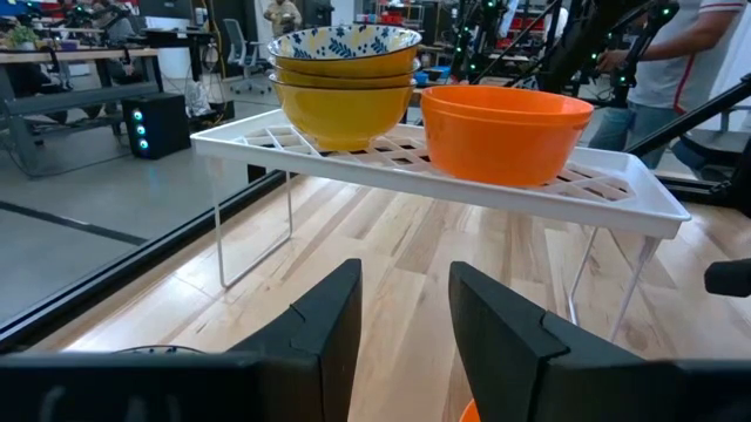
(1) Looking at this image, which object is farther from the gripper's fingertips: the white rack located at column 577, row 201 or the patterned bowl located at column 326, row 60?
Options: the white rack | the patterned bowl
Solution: the patterned bowl
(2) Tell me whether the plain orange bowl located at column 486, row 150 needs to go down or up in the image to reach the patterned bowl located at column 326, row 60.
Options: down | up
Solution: up
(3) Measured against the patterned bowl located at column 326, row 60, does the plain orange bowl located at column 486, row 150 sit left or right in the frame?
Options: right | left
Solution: right
